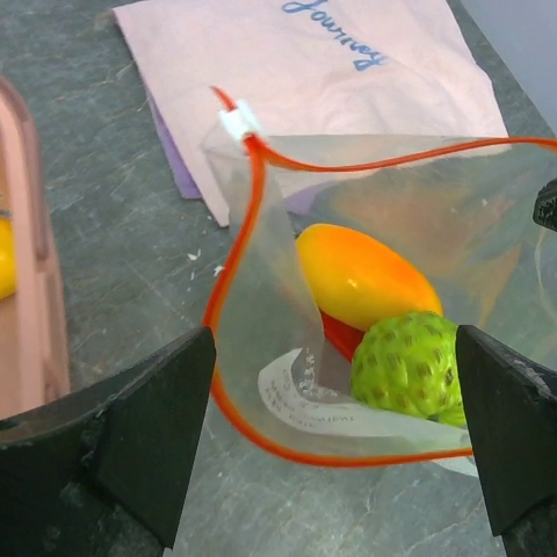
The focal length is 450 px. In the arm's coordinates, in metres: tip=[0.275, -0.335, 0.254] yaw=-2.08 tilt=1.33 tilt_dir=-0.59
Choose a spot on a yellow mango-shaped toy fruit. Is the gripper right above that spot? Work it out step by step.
Yellow mango-shaped toy fruit: at (362, 283)
Spot straight below the gripper: (240, 426)
Offset right in the picture ≈ 0.065 m
Offset up in the picture ≈ 0.088 m
Picture right, in the arm's axes = (cos(yaw), sin(yaw)) = (cos(-2.08), sin(-2.08)) = (-0.487, -0.873)
Picture up, in the arm's axes = (-sin(yaw), cos(yaw)) = (0.873, -0.487)
Move = offset right × picture right + offset up × picture up = 0.065 × (-0.487, -0.873) + 0.088 × (0.873, -0.487) = (0.045, -0.100) m
Goal = tip + move = (0.275, -0.335) + (0.045, -0.100) = (0.320, -0.435) m
Distance to move = √(0.045² + (-0.100)²) = 0.110 m
Lined up (within 0.02 m)? 0.110 ≥ 0.02, so no
